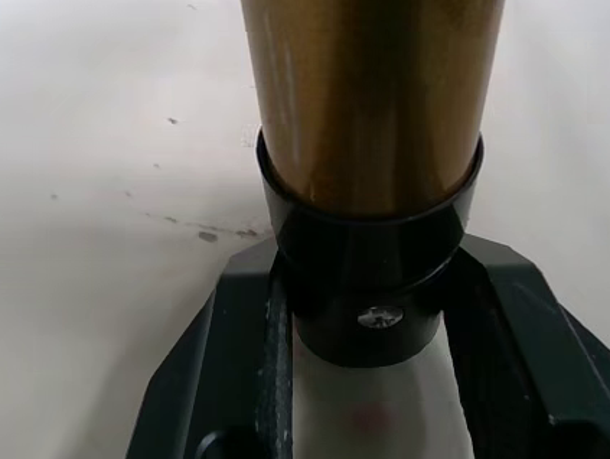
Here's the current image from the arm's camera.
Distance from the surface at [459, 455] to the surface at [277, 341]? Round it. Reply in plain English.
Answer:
Roughly 4 centimetres.
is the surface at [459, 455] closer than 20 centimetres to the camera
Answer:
Yes.
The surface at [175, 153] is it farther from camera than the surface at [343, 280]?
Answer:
Yes.
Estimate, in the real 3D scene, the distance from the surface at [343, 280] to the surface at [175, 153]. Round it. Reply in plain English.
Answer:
It's about 7 centimetres.
